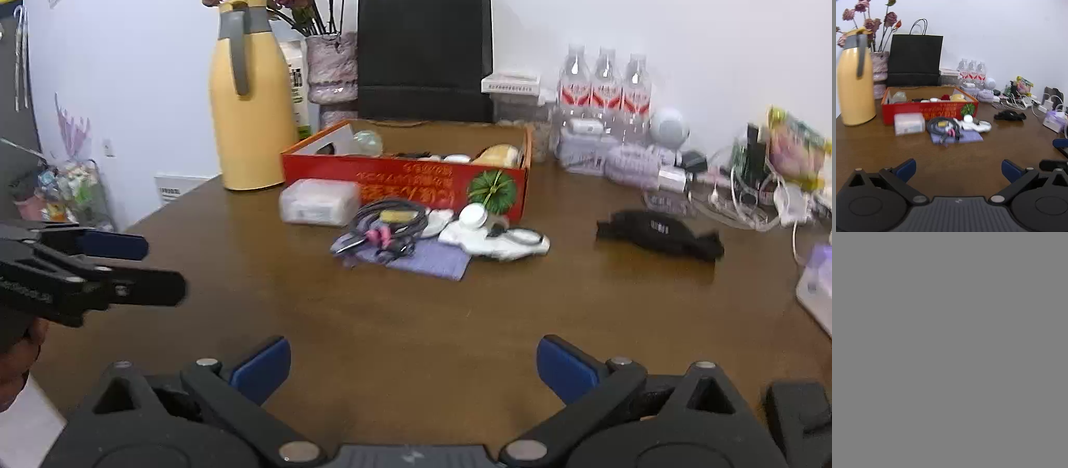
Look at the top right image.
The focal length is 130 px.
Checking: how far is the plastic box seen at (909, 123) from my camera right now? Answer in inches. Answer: 13.3in.
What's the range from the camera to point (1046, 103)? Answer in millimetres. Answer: Around 758mm.
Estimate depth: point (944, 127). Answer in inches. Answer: The camera is 14.6in from point (944, 127).
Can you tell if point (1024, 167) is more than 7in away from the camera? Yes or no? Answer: Yes.
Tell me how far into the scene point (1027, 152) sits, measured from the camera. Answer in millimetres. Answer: Around 327mm.
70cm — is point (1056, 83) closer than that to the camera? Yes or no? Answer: No.
